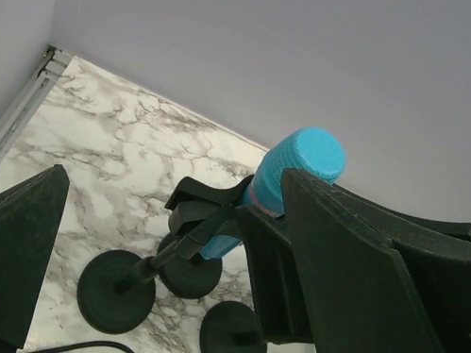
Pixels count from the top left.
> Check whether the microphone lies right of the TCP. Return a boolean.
true
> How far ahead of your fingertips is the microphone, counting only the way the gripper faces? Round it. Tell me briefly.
About 0.05 meters along the axis.
